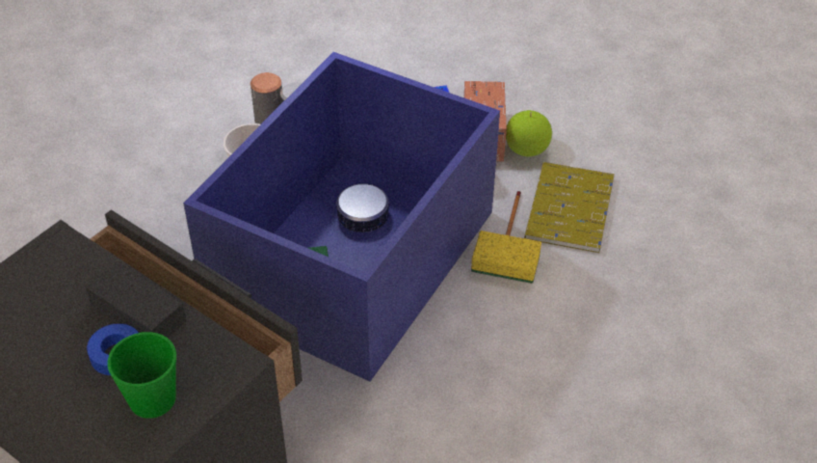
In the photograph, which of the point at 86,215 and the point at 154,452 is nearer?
the point at 154,452

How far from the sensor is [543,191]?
6.358ft

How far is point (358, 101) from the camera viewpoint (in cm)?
189.0

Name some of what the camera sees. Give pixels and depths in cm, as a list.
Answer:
- cup (144, 367): 132.1 cm
- book (569, 207): 191.1 cm

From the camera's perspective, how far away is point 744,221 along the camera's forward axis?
1.907 m

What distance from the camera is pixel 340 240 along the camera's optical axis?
1.869 meters

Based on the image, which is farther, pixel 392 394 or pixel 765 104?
pixel 765 104

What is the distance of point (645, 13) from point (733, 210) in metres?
0.565

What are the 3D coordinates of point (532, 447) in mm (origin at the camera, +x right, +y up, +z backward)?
(172, -299, -1600)

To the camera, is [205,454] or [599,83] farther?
[599,83]

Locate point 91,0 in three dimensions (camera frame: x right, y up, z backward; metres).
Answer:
(-0.644, 0.468, -2.337)

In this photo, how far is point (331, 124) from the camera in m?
1.926

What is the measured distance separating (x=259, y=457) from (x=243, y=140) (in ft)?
2.215

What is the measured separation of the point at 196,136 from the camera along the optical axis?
2049mm

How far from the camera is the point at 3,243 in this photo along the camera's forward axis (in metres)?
1.866

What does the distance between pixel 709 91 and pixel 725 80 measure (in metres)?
0.048

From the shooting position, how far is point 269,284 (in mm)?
1642

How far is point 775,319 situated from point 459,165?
54.4 cm
